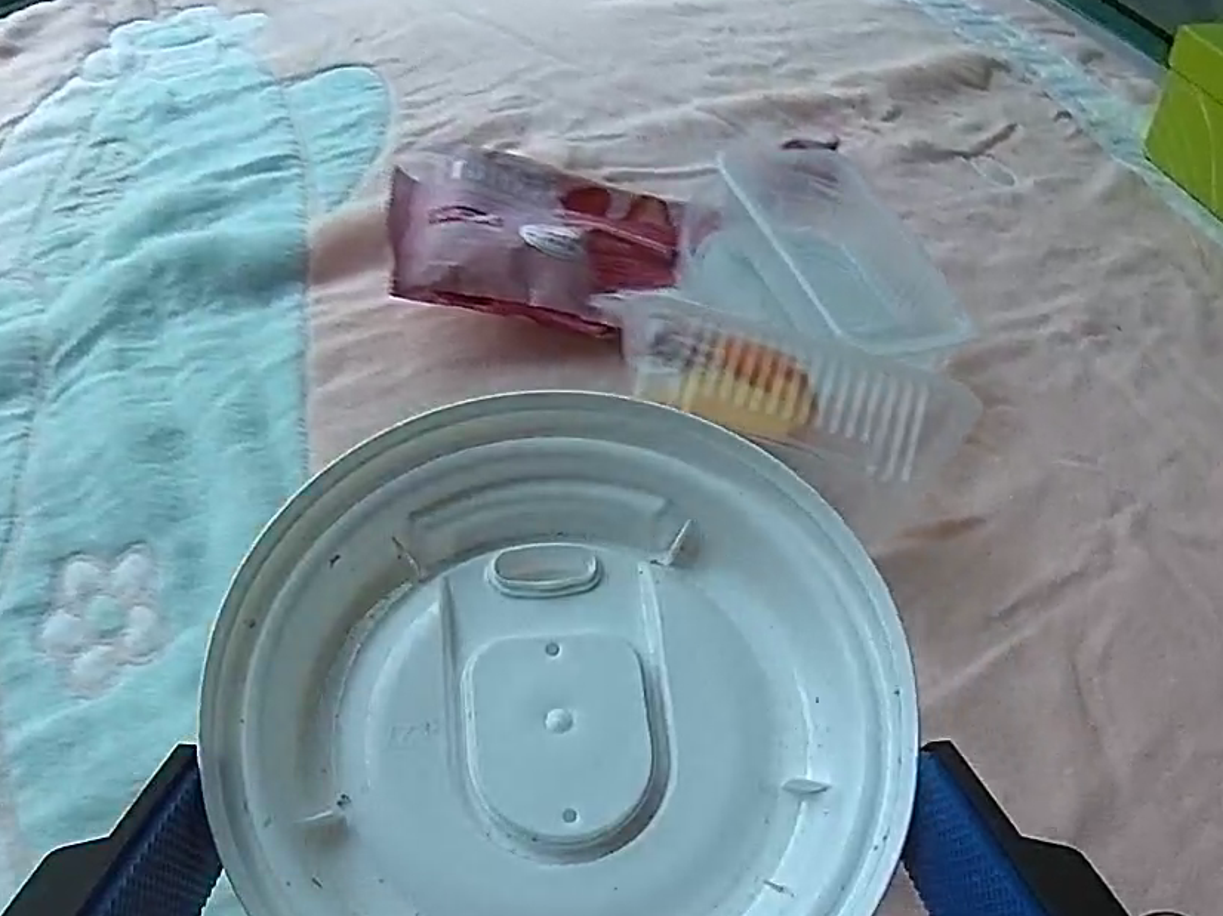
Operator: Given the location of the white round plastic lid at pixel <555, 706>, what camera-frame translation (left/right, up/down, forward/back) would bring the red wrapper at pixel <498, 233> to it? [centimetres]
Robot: 1.7 cm to the right, 10.8 cm down, 13.9 cm back
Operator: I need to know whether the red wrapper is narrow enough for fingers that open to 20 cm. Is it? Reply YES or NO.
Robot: YES
